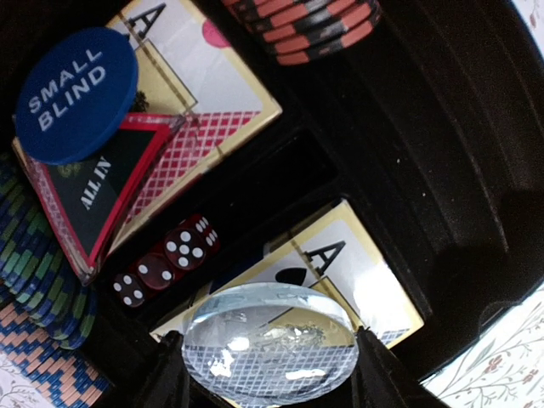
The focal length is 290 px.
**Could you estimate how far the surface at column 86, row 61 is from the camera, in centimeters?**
7.2

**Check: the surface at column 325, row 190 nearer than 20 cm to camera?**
Yep

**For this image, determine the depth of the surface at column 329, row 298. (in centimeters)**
8.9

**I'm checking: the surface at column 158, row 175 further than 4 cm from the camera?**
Yep

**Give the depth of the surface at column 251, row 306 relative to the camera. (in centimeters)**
8.6

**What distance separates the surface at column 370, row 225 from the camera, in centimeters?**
9.1

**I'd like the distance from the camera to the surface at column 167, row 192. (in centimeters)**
8.9

